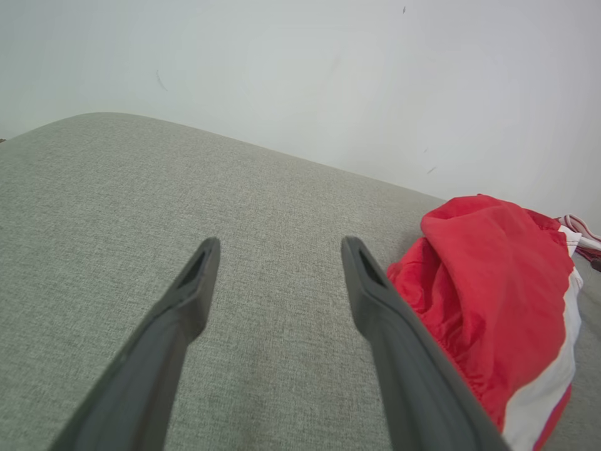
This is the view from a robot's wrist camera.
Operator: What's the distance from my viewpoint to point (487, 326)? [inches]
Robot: Approximately 6.7 in.
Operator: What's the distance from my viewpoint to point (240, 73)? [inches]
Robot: Approximately 20.9 in.
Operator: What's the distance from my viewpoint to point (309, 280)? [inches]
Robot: Approximately 8.8 in.
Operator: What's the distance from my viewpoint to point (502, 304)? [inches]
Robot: Approximately 7.5 in.
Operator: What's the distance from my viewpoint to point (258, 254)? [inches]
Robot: Approximately 9.1 in.
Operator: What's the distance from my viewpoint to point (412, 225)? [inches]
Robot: Approximately 13.4 in.
